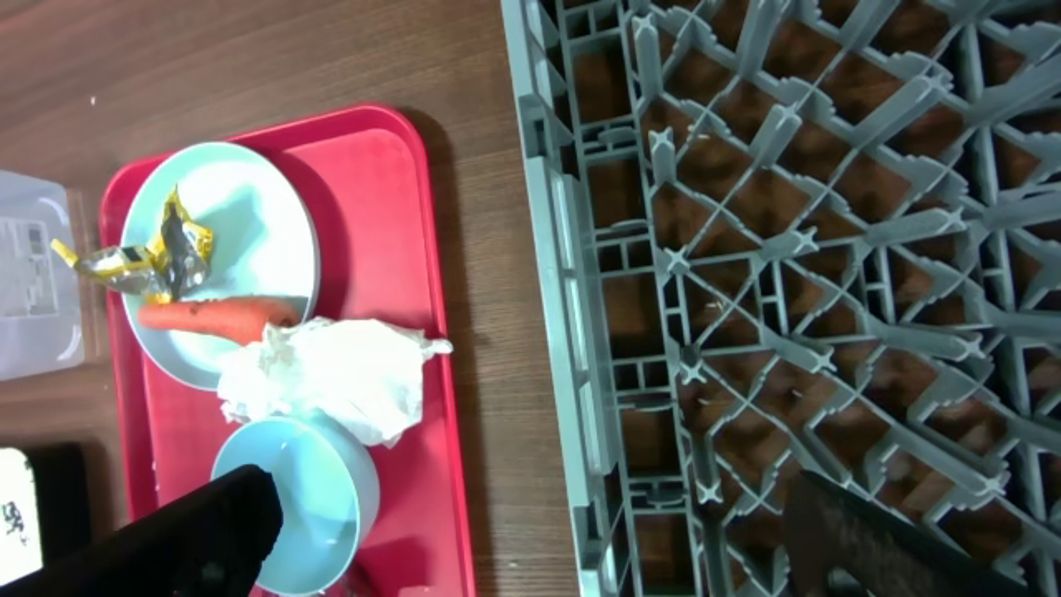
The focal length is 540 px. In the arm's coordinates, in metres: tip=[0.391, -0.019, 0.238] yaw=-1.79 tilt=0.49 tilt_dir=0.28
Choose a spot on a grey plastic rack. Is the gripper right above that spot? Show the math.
Grey plastic rack: at (955, 458)
Spot straight below the gripper: (623, 356)
Gap right in the image ≈ 0.148 m
Gap up in the image ≈ -0.035 m
Image right, in the arm's axes = (cos(yaw), sin(yaw)) = (cos(-1.79), sin(-1.79)) = (-0.217, -0.976)
Image up, in the arm's axes = (-sin(yaw), cos(yaw)) = (0.976, -0.217)
Move = gap right × image right + gap up × image up = 0.148 × (-0.217, -0.976) + (-0.035) × (0.976, -0.217) = (-0.066, -0.137) m
Target = tip + move = (0.391, -0.019) + (-0.066, -0.137) = (0.325, -0.156) m
Distance to move = √((-0.066)² + (-0.137)²) = 0.152 m
Lined up (within 0.02 m)? 0.152 ≥ 0.02, so no
